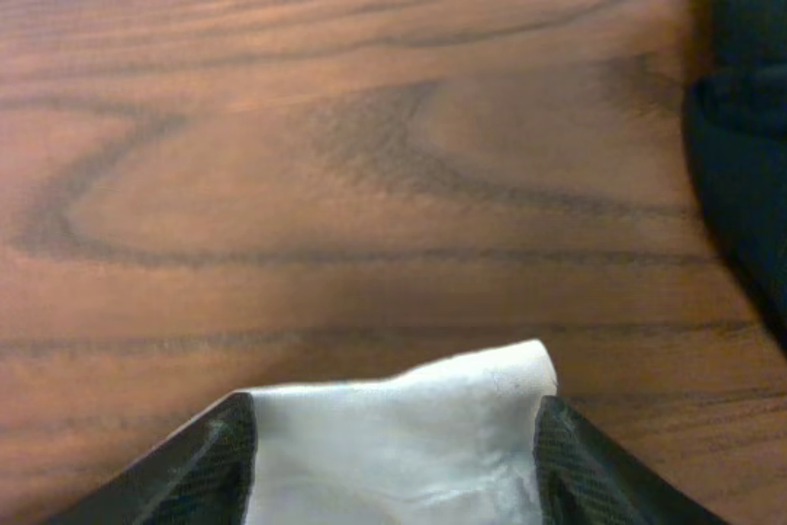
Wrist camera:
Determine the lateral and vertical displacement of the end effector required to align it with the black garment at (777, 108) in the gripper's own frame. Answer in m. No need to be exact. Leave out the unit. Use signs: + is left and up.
(-0.09, 0.06)

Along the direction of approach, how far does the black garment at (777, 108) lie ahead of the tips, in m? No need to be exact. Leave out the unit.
0.04

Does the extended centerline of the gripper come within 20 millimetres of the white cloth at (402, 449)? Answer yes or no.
yes

